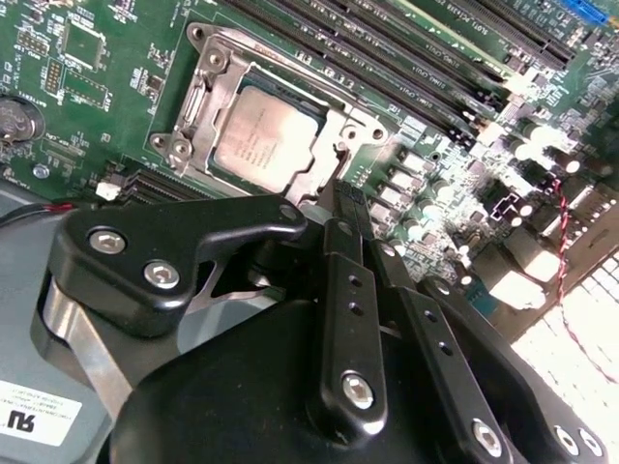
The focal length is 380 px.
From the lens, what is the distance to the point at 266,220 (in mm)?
107

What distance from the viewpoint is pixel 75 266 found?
0.068 m

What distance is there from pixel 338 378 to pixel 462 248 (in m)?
0.161

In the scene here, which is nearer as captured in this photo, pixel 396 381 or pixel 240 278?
pixel 396 381

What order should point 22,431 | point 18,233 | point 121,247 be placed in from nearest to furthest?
point 121,247
point 22,431
point 18,233

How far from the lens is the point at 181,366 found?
6.3cm

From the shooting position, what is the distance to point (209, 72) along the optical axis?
6.79 inches

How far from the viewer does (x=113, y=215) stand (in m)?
0.081

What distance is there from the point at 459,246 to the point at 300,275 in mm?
123

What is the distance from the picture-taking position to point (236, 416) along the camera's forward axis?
5.8 cm

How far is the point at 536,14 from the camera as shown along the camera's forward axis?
0.161 m

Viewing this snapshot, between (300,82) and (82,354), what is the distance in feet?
0.469

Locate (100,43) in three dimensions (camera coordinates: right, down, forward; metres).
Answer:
(-0.094, -0.085, 0.171)

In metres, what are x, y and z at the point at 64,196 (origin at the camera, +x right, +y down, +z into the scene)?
(-0.136, -0.019, 0.211)

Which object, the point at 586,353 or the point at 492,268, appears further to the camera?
the point at 492,268

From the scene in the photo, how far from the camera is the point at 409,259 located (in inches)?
8.80

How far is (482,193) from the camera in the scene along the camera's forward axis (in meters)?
0.202

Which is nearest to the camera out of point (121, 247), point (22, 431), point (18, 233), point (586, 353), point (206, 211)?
point (121, 247)

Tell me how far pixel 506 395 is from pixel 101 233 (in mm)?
98

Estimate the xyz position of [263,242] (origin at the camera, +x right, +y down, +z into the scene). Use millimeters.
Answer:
(-13, 3, 108)

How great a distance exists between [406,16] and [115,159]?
0.514ft

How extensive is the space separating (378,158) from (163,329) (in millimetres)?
147

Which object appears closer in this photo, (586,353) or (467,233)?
(586,353)
